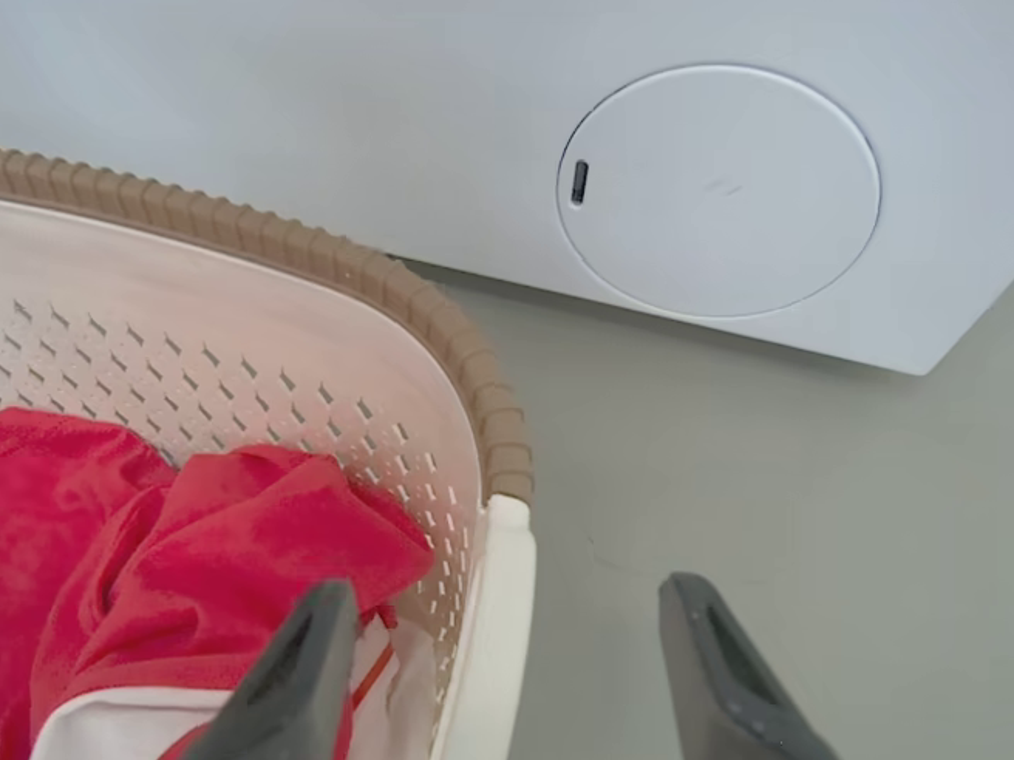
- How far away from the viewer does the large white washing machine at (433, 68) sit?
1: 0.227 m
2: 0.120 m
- 1
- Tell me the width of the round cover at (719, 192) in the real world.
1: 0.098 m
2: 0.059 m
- 1
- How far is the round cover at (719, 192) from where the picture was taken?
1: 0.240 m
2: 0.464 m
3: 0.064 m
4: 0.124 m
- 1
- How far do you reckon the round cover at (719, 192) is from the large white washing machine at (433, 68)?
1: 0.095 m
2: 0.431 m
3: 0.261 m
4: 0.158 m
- 1
